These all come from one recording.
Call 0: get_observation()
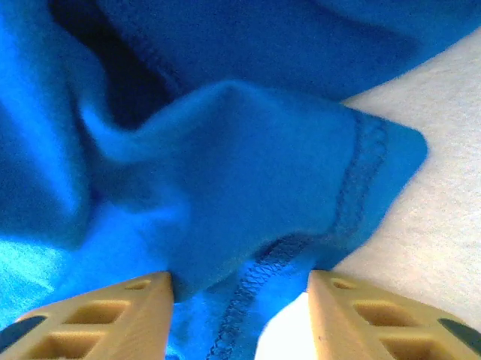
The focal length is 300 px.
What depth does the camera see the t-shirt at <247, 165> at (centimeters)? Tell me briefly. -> Looks like 8.0 cm.
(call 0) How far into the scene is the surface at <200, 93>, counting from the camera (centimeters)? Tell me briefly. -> 7.6 cm from the camera.
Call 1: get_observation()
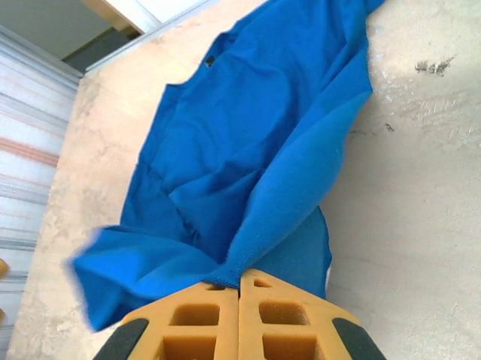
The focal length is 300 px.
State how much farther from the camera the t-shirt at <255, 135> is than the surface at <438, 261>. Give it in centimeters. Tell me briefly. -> 13.3 cm more distance.
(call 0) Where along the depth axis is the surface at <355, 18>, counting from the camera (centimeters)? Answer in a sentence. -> The depth is 6.5 cm.
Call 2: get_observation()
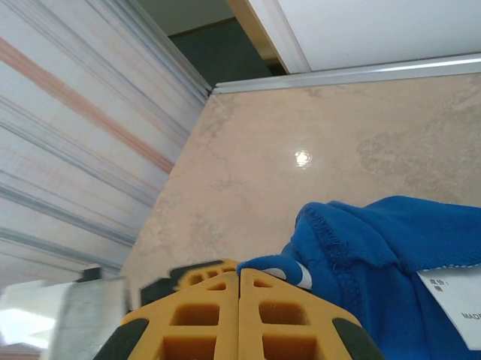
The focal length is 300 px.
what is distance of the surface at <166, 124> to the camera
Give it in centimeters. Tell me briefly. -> Around 81.1 cm.
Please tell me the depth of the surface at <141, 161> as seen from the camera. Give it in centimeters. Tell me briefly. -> Around 76.7 cm.
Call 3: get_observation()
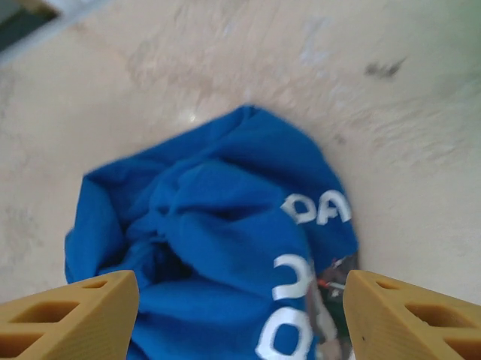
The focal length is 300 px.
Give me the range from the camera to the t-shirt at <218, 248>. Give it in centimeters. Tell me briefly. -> Close to 18.5 cm.
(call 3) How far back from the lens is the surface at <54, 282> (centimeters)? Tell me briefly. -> Approximately 43.4 cm.
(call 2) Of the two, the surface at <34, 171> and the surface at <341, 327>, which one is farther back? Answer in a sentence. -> I'd go with the surface at <34, 171>.
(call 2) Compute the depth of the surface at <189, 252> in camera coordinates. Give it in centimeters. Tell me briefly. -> About 60.1 cm.
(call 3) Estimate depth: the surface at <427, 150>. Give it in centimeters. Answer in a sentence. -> It's 24.4 cm away.
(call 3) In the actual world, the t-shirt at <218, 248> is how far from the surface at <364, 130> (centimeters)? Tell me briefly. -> 17.6 cm
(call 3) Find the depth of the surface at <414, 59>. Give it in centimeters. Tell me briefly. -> 26.1 cm.
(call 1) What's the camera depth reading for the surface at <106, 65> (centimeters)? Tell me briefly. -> Roughly 74.7 cm from the viewpoint.
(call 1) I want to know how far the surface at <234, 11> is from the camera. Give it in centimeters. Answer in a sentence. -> It's about 51.8 cm away.
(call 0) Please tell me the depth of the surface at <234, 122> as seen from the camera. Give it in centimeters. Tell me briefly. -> Roughly 7.8 cm.
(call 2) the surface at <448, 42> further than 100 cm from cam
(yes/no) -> No.
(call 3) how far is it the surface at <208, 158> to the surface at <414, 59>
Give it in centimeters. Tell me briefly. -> Looks like 20.4 cm.
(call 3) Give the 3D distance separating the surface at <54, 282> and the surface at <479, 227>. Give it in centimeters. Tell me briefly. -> Close to 51.4 cm.
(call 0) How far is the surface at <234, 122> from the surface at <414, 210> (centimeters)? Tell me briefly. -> Straight line: 5.2 cm.
